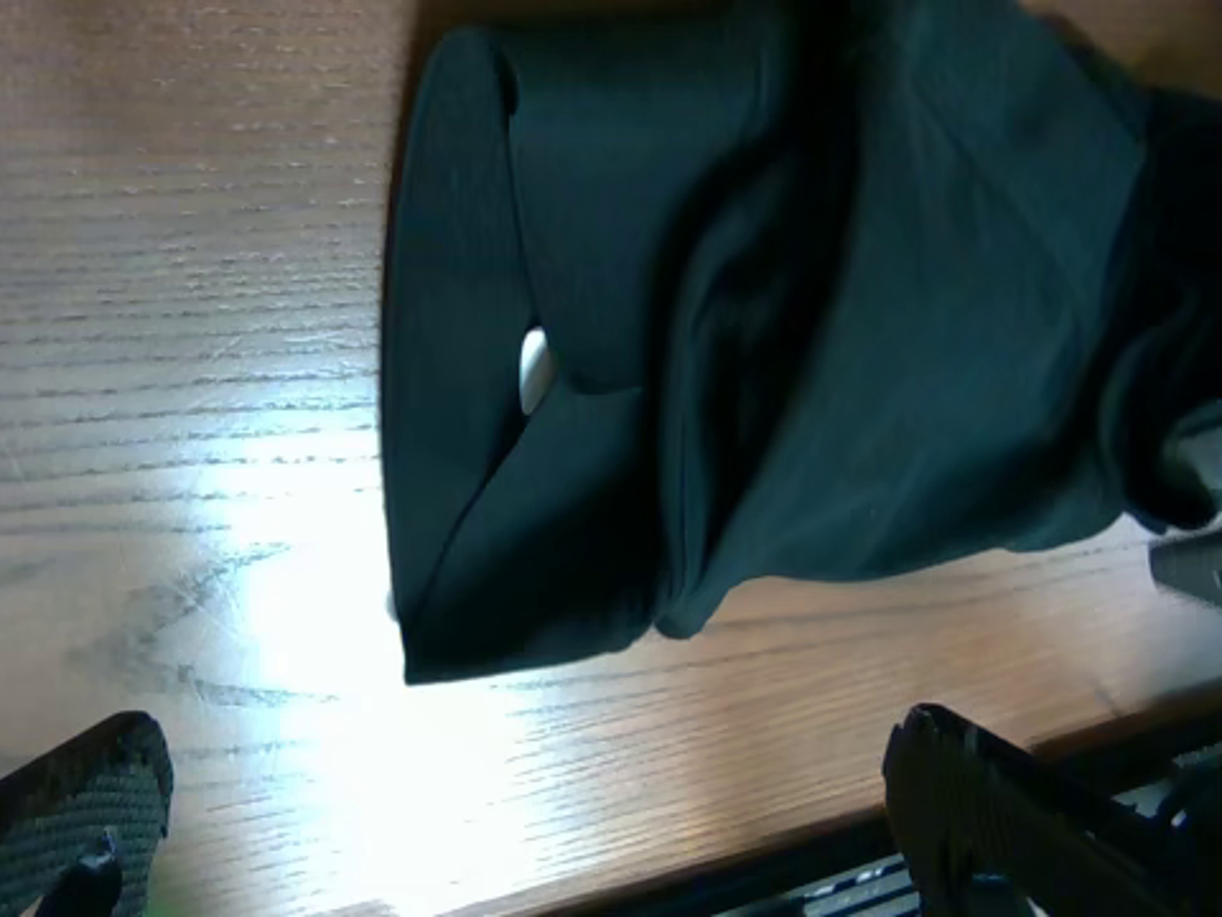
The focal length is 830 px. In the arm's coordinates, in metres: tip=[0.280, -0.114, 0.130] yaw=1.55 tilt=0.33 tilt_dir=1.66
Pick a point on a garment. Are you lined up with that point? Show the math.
Garment: at (894, 276)
Spot straight below the gripper: (350, 376)
Offset right in the image ~ 0.145 m
Offset up in the image ~ 0.025 m
Image right, in the arm's axes = (cos(yaw), sin(yaw)) = (cos(1.55), sin(1.55)) = (0.021, 1.000)
Image up, in the arm's axes = (-sin(yaw), cos(yaw)) = (-1.000, 0.021)
Move = offset right * image right + offset up * image up = 0.145 * (0.021, 1.000) + 0.025 * (-1.000, 0.021) = (-0.022, 0.146) m
New position = tip + move = (0.280, -0.114) + (-0.022, 0.146) = (0.258, 0.032) m
Length of the move = sqrt((-0.022)**2 + 0.146**2) = 0.148 m
Lined up (within 0.02 m)? 0.148 >= 0.02, so no
